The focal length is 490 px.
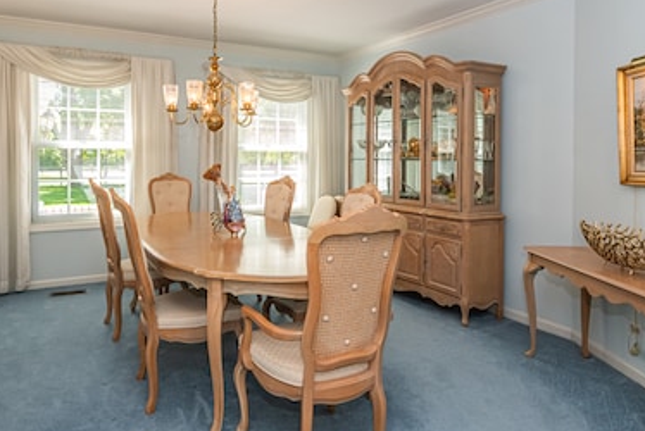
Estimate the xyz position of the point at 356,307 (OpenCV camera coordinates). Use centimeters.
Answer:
(12, 34, 191)

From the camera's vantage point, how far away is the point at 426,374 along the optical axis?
9.94 feet

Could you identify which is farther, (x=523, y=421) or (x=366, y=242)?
(x=523, y=421)

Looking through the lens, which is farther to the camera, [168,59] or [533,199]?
[168,59]

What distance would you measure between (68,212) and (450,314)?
3.71m

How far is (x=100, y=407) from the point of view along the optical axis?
253cm

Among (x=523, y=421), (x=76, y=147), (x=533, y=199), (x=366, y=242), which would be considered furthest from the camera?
(x=76, y=147)

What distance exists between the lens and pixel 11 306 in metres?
4.07

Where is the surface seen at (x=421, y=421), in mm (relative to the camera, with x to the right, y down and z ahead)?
(470, 985, 2511)

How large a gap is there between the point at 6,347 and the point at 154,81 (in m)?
2.72

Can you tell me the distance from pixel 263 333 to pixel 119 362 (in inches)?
52.4

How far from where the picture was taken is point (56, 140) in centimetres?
454

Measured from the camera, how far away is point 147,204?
4839 mm

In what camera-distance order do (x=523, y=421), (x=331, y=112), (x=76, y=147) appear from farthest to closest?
(x=331, y=112), (x=76, y=147), (x=523, y=421)

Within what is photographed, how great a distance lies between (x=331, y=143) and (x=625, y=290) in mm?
3904

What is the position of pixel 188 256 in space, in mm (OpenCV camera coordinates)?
(-684, 196, 2451)

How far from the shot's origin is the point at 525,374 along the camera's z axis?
306 cm

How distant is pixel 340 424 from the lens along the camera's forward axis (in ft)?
8.03

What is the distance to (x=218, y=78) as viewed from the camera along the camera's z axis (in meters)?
3.48

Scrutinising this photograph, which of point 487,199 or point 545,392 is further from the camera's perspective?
point 487,199

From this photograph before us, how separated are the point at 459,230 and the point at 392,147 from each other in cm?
108

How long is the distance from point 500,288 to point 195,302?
2.53 metres

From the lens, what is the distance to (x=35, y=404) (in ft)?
8.32
